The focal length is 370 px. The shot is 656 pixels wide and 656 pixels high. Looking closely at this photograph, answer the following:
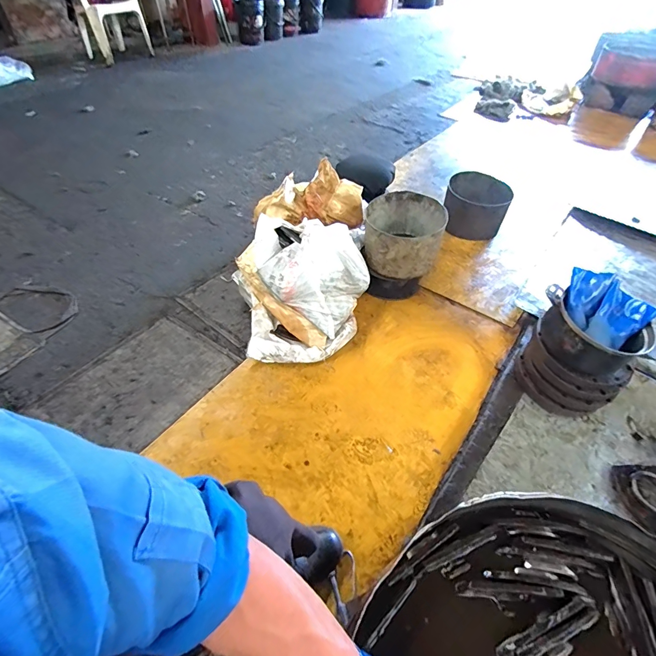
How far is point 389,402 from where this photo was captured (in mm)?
1127

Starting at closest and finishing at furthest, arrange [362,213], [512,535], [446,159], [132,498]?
[132,498]
[512,535]
[362,213]
[446,159]

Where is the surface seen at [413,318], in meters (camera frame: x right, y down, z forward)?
(0.322, -0.035, 1.386)

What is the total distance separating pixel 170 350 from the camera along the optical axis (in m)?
1.230

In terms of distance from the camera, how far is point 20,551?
0.157 metres

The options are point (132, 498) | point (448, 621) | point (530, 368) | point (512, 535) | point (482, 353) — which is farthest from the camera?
point (482, 353)

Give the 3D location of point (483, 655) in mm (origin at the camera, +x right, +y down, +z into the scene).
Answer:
(197, 417, 468)

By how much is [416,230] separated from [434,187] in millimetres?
696

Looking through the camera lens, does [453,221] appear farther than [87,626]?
Yes

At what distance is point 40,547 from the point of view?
0.164 meters

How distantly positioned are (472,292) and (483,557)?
109.1 cm

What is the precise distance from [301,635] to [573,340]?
3.002 feet

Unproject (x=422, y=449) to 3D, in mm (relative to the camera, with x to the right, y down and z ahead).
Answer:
(266, 342, 1037)

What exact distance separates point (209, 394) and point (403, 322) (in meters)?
0.721

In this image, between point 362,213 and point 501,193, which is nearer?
point 362,213

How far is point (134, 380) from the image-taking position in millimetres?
1138

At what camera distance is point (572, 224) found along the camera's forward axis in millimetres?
1766

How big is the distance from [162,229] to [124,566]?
1.699 metres

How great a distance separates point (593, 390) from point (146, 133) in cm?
259.2

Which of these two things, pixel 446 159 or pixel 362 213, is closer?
pixel 362 213

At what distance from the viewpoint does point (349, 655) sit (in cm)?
34.8

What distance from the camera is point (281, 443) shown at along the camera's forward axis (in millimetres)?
1027

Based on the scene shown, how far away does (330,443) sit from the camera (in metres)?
1.038
